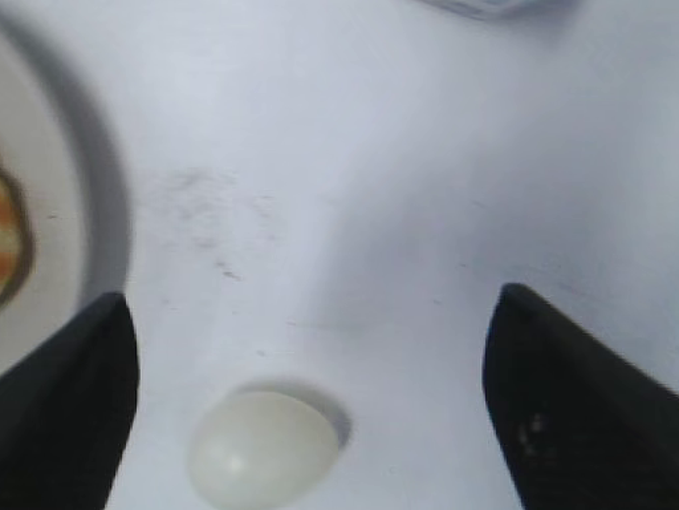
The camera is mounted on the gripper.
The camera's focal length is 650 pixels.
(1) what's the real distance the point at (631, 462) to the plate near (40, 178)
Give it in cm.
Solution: The segment joining the point at (631, 462) and the plate near (40, 178) has a length of 25.2 cm.
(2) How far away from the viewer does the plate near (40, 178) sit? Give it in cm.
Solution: Looking through the camera, the plate near (40, 178) is about 26.6 cm away.
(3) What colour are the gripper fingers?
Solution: Black
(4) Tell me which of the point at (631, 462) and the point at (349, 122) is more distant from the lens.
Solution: Of the point at (631, 462) and the point at (349, 122), the one sitting further away is the point at (349, 122).
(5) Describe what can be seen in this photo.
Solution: A white surface with some dark marks fills most of the view, with a pale, rounded object near the bottom. Part of a round plate or dish holding something orange and brown shows at the left edge. Two dark gripper fingers reach in from the lower left and lower right, and a bit of a greyish object shows at the top.
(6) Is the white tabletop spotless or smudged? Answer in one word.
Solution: Smudged
